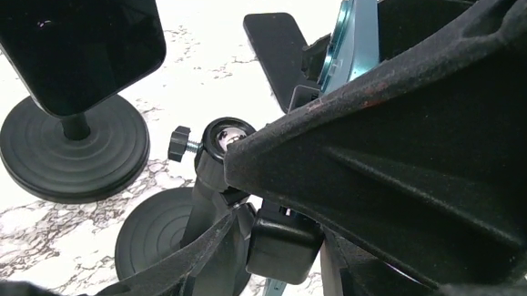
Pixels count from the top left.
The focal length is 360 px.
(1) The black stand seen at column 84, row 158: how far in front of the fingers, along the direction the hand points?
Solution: 4.7in ahead.
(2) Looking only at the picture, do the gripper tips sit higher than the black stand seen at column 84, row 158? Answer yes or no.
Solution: No.
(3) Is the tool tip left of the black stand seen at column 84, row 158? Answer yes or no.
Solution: No.
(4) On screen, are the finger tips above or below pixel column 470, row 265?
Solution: In the image, the finger tips are above pixel column 470, row 265.
